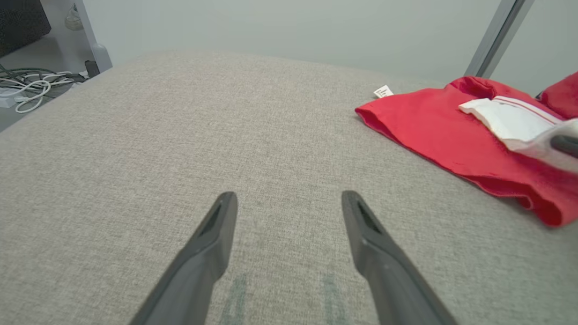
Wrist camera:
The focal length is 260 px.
- Along the viewing direction, how far away is the spot at <325, 132>?
a: 61 millimetres
b: 31 millimetres
c: 120 millimetres
d: 236 millimetres
- d
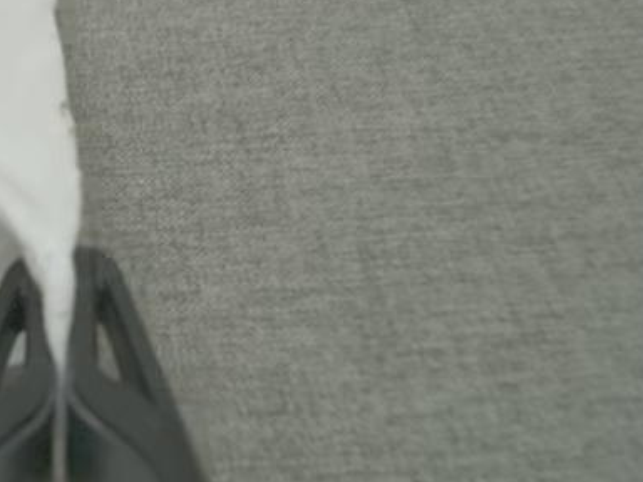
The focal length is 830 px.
- Along the viewing direction, how far away is the spot at <324, 42>?
a: 82 millimetres
b: 318 millimetres
c: 162 millimetres
- c
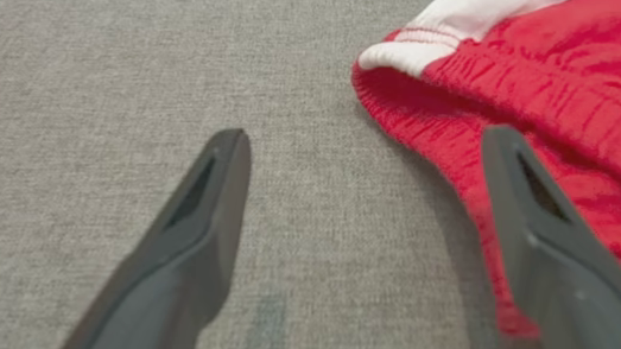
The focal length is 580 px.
- Along the viewing direction, how far away is the spot at <195, 89>?
a: 341 millimetres
b: 194 millimetres
- b
